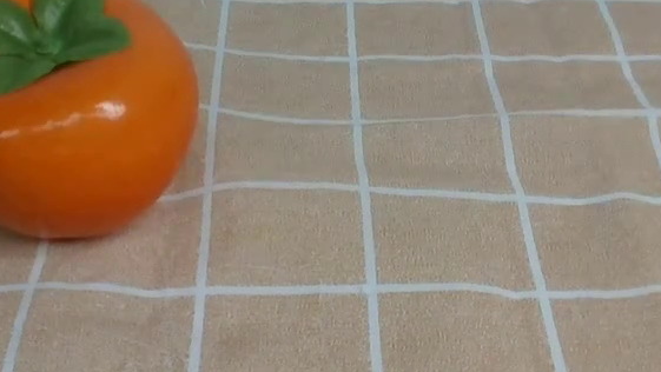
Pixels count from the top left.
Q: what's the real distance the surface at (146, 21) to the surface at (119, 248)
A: 6.7 cm
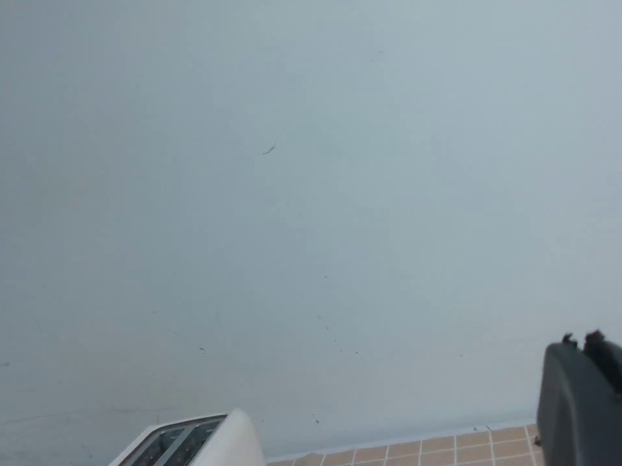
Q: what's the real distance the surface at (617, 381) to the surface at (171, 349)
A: 85.8 cm
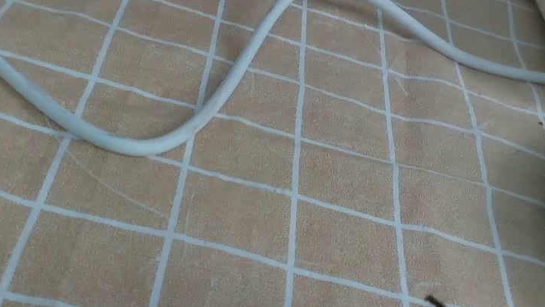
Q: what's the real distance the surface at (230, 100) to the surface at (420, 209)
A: 10.2 cm
